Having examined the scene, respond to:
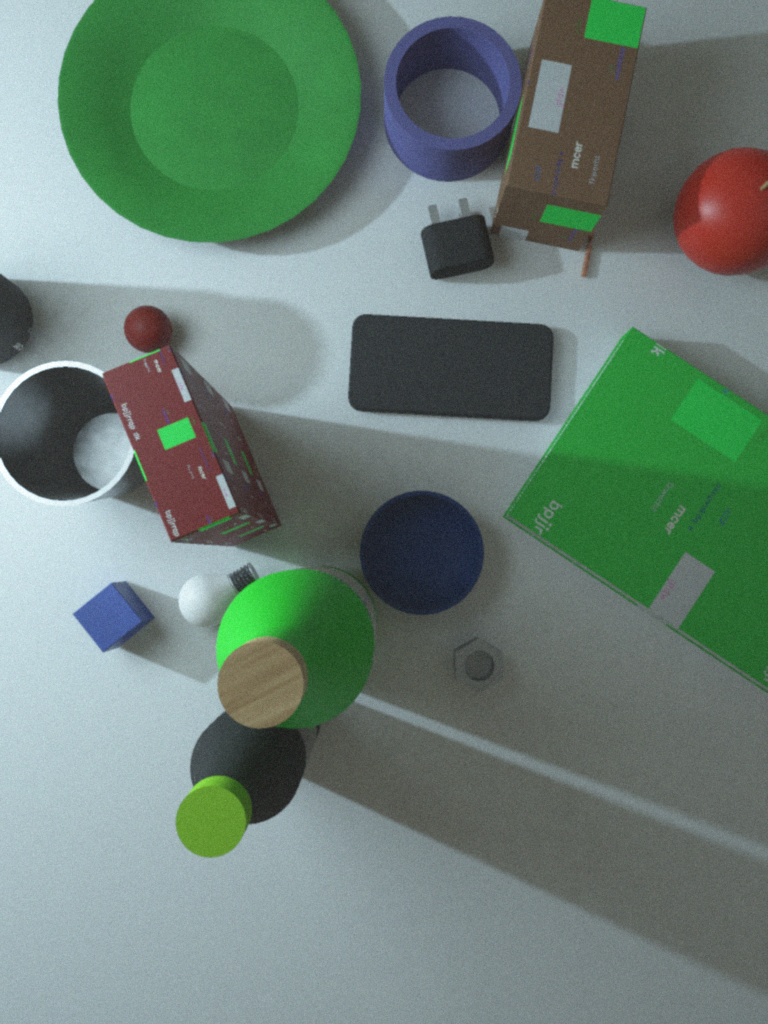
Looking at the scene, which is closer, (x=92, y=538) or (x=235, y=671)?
(x=235, y=671)

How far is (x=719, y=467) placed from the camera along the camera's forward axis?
574mm

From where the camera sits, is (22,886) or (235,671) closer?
(235,671)

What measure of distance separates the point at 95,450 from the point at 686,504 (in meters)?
0.409

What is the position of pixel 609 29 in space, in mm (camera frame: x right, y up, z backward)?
(142, 304, -535)

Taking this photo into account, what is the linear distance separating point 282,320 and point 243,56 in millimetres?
194

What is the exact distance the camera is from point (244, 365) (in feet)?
1.984

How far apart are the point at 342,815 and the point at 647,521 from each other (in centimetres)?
29.0

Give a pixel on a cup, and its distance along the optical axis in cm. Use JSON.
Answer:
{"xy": [65, 437], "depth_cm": 58.4}

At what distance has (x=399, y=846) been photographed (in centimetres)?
58.7

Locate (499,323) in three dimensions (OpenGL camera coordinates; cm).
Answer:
(8.1, 13.3, -59.8)

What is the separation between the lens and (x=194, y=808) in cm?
36.1

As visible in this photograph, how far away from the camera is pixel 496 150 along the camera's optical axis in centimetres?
59.4

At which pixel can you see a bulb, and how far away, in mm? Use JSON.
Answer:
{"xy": [213, 595], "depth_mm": 563}

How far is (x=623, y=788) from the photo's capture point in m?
0.589

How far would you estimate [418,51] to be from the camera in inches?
22.95

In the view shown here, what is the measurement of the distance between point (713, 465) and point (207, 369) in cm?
35.6

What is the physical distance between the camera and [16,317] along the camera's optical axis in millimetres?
574

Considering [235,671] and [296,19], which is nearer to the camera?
[235,671]
